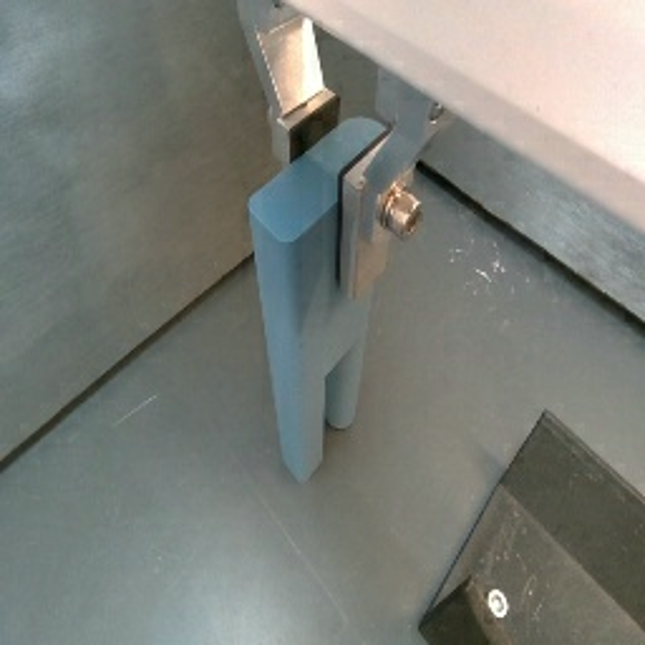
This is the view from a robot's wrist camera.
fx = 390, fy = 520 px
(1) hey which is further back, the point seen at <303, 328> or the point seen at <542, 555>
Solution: point seen at <542, 555>
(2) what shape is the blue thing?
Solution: it's a tall fork-like shape with a solid top and two legs pointing down.
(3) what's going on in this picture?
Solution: a metal gripper is holding a blue two-legged piece upright over a grey surface, with a dark block-like part in the lower right corner.
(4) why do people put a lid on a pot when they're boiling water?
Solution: it keeps the heat in so the water boils faster.
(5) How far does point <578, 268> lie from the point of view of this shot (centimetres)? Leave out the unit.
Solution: 29.4
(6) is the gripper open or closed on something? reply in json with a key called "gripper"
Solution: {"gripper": "closed on something"}
